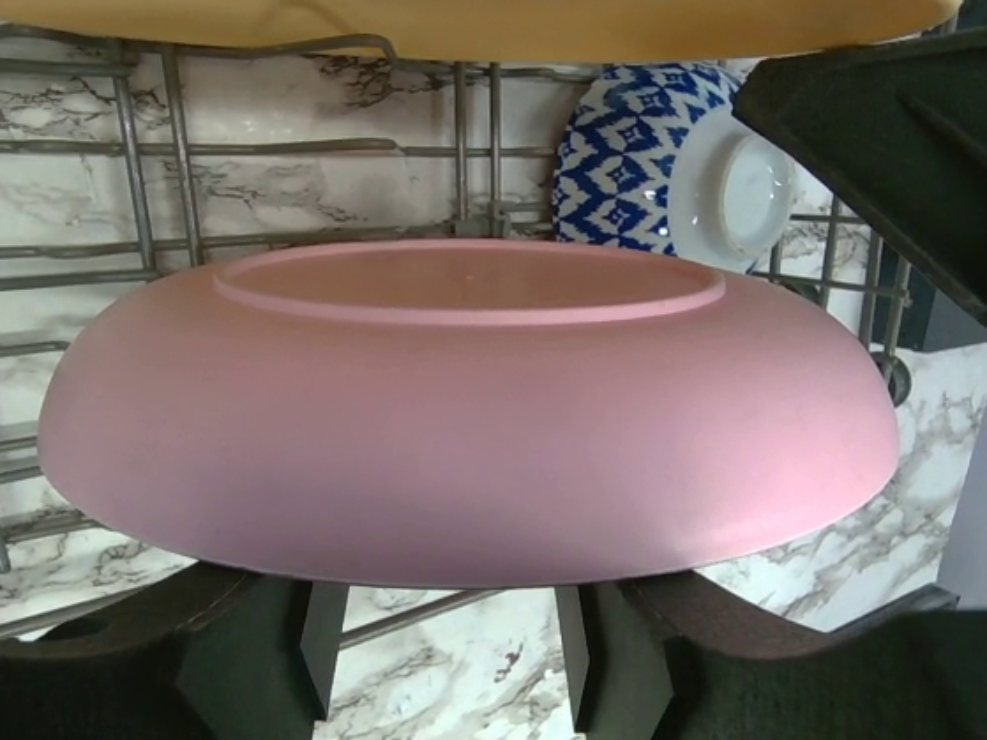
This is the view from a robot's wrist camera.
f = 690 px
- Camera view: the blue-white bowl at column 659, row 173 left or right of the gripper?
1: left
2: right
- 2
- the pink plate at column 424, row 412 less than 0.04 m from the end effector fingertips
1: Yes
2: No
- 2
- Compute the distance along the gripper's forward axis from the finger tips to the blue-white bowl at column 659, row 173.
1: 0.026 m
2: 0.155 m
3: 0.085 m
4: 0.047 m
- 2
